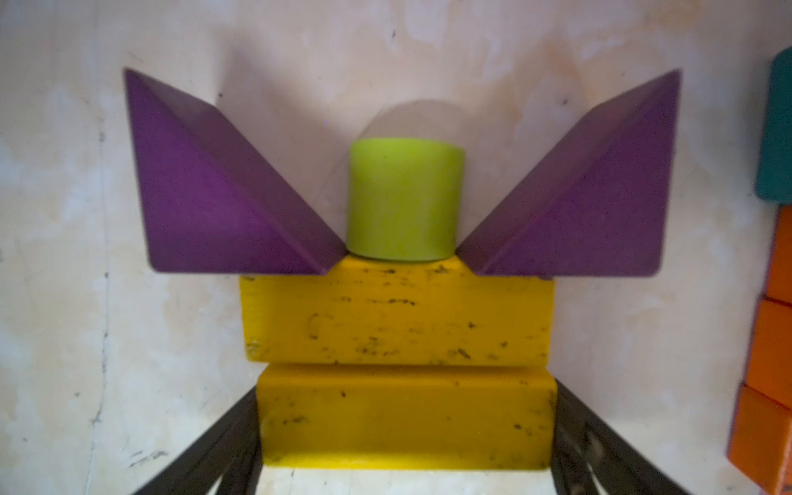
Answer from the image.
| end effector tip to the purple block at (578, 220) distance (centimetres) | 7.6 |
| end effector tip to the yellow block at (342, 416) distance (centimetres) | 2.2 |
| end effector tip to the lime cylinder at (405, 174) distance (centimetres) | 7.2 |
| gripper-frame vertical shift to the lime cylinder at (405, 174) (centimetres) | up 7.1 |
